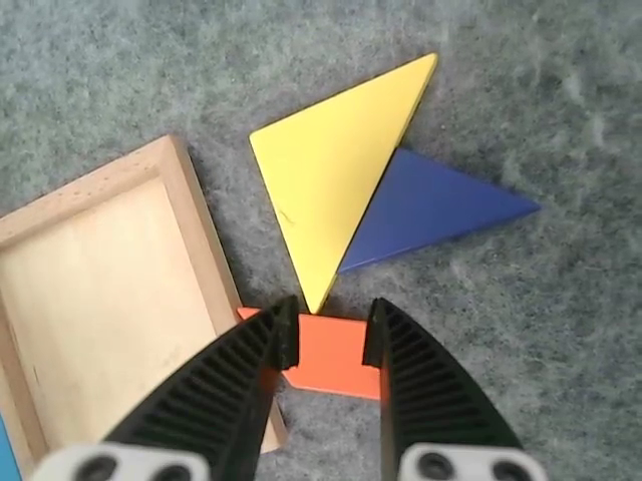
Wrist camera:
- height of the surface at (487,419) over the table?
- It's 7.1 cm up.
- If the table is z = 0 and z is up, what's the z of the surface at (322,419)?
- Its height is 0.0 cm.
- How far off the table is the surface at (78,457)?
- It's 10.5 cm up.
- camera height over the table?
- The camera is at 16.0 cm.
